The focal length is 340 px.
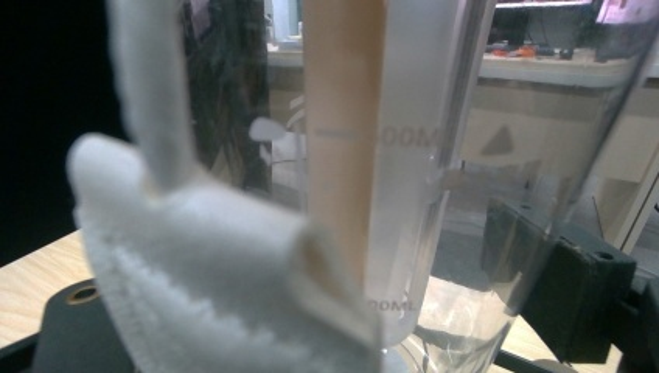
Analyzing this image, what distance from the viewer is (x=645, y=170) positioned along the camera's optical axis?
3.767 ft

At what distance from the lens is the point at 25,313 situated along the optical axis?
330mm

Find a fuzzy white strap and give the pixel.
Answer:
(195, 257)

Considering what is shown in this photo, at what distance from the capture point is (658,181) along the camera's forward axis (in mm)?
1113

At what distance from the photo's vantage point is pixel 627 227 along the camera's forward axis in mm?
1217

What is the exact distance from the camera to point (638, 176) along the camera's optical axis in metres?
1.16

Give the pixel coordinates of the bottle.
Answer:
(434, 177)

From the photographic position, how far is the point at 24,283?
366 millimetres

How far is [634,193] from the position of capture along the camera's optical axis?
1.18 meters

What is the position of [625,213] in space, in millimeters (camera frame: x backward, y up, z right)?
(-1223, -96, 1088)

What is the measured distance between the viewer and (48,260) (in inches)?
15.71
